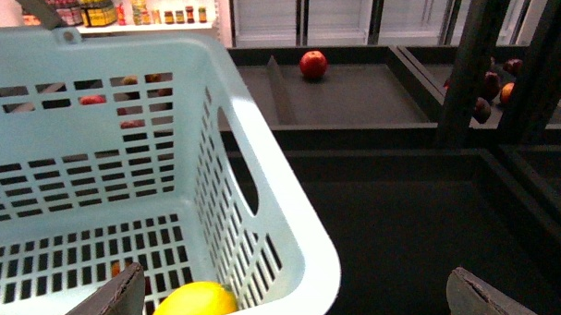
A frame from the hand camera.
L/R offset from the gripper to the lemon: left: 2.4 inches
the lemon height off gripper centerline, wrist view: down: 5.7 inches
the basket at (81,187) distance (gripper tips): 13.6 inches
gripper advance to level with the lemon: 5.1 inches
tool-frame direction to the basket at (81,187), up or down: down
